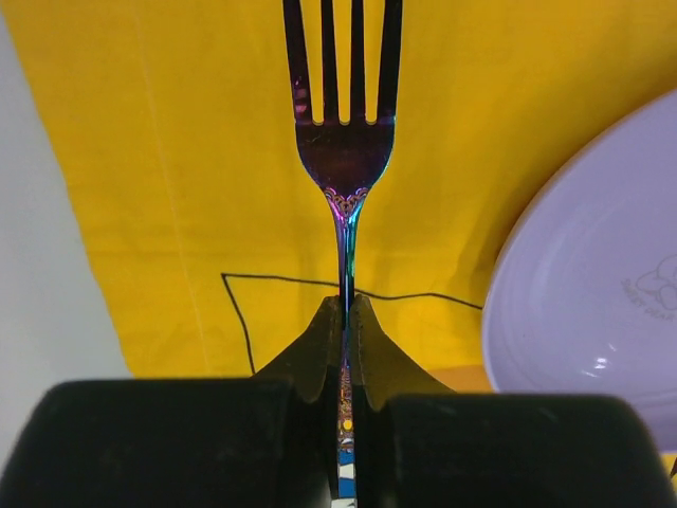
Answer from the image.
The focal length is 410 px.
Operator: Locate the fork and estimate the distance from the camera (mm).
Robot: 344,159, 119 mm
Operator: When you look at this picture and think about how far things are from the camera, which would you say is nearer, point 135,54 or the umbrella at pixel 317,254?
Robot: I'd need a view that shows the umbrella, and this one doesn't.
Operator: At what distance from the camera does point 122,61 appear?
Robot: 147 mm.
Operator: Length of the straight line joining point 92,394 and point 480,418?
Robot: 31 mm.
